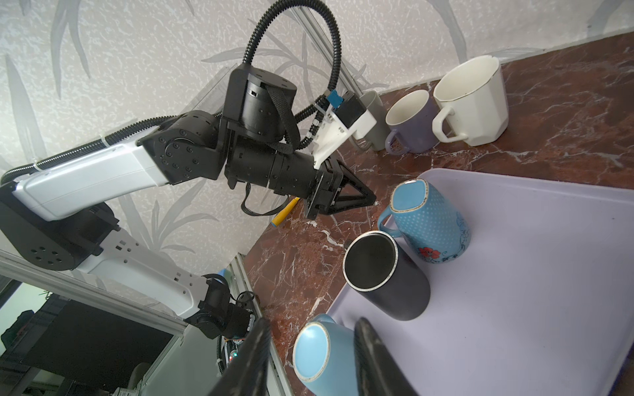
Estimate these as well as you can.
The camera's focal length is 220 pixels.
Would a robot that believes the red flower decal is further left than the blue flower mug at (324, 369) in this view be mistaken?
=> Yes.
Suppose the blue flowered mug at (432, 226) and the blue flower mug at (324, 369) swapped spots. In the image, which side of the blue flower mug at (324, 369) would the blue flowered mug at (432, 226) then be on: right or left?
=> Left.
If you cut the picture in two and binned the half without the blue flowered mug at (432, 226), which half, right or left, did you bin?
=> Left.
